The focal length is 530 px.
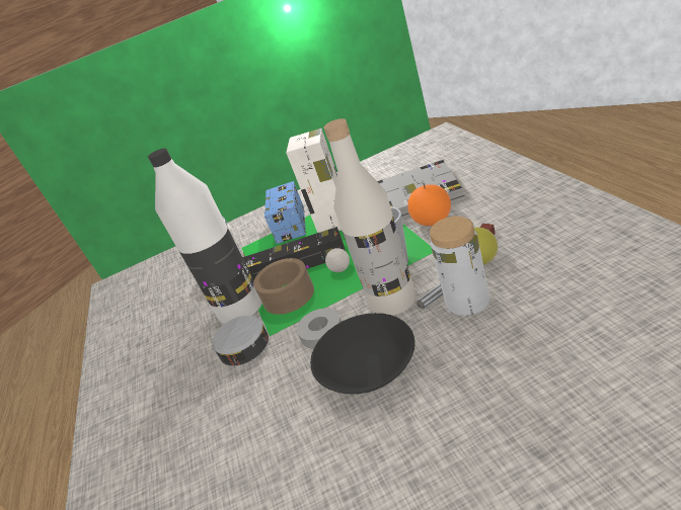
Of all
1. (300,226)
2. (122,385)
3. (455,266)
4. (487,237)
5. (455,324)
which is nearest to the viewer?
(455,266)

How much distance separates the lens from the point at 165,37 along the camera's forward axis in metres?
1.151

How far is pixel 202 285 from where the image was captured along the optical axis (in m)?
0.877

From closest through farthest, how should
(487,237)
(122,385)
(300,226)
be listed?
1. (487,237)
2. (122,385)
3. (300,226)

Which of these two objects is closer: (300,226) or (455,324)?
(455,324)

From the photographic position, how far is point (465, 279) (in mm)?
717

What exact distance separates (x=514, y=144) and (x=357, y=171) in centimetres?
227.7

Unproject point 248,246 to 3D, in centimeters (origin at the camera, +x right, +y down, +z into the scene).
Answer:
(-19.5, -1.8, 112.3)

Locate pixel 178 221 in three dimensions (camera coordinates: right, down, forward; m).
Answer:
(-0.246, -0.052, 0.798)

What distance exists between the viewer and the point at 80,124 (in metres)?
1.167

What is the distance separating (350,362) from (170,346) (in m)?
0.352

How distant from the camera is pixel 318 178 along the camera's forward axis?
3.267ft

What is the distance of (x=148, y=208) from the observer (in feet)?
4.272

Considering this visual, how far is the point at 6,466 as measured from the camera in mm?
1924

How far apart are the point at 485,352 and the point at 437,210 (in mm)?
313

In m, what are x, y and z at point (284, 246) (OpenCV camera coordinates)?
(-0.106, -0.016, 0.991)

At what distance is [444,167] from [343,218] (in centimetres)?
43.9

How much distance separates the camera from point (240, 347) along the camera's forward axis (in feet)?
2.628

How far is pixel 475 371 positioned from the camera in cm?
67.5

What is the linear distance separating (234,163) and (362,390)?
81.0 centimetres

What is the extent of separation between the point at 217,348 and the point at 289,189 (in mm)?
427

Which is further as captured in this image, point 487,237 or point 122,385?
point 122,385
